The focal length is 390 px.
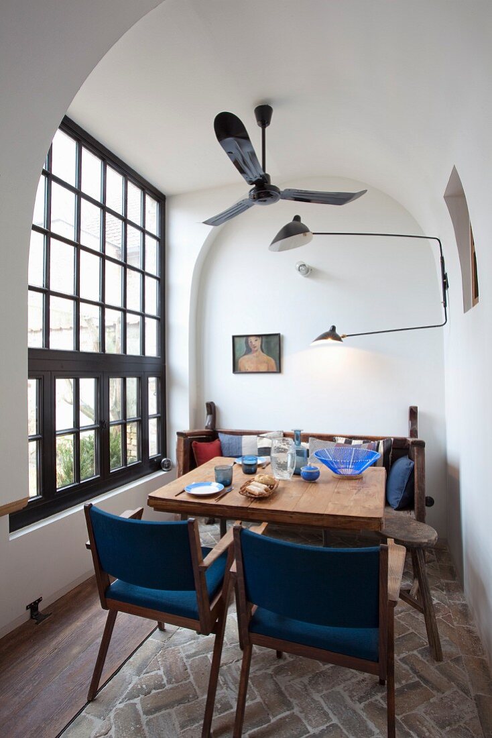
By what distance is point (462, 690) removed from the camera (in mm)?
1735

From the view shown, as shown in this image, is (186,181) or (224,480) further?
(186,181)

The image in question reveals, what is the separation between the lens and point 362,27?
1.86 metres

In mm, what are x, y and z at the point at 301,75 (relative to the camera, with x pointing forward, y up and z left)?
(2385, 1804, -340)

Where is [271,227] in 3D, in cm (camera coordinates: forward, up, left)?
(409, 149, -27)

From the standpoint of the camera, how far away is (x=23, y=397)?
2145mm

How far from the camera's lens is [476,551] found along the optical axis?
2.19 m

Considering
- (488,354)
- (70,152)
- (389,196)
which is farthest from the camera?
(389,196)

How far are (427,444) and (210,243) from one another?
2.98 metres

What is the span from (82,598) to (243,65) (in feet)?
11.6

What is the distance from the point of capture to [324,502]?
73.5 inches

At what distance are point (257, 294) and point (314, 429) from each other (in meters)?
1.53

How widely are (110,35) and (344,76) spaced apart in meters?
1.33

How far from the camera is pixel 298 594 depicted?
4.15 ft

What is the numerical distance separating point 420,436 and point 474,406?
142cm

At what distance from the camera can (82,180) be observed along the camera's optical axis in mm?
3066

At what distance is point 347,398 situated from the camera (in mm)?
3795

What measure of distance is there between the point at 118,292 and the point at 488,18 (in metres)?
3.00

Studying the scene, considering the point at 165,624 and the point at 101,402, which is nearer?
the point at 165,624

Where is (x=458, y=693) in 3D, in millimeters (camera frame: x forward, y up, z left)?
(1721, -1439, -942)

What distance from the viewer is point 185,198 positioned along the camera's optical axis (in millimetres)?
4156

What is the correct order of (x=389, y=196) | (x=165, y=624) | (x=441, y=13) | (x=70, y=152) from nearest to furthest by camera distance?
(x=441, y=13) < (x=165, y=624) < (x=70, y=152) < (x=389, y=196)

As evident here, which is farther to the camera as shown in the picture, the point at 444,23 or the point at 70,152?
the point at 70,152
